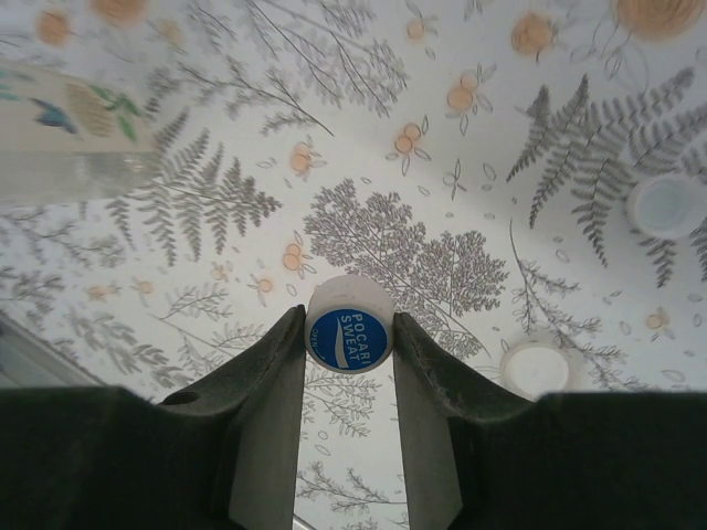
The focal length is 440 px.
Work out how far the labelled bottle at (66,133) is from the white bottle cap at (349,331).
A. 42 cm
B. 17 cm
C. 27 cm
B
Checking: how far is the spot at pixel (425,42) from the spot at pixel (552,159)?
A. 16 cm
B. 9 cm
B
Let me know the depth of the labelled bottle at (66,133).
A. 5 cm
B. 21 cm
C. 10 cm
B
please estimate depth for the white bottle cap at (349,331)
A. 14 cm
B. 28 cm
A
In this photo, does the spot at pixel (567,62) lie less than 9.8 cm from the point the shot was taken from?
A. Yes
B. No
B
What's the range from the camera to the spot at pixel (220,140)?
A. 26 cm
B. 14 cm
C. 51 cm
D. 7 cm
A
Tell me the distance from the viewpoint to the spot at pixel (425,42).
A. 23 cm
B. 14 cm
A
What's the range from the camera to the spot at pixel (552,159)?
A. 5 cm
B. 11 cm
C. 3 cm
D. 22 cm
D
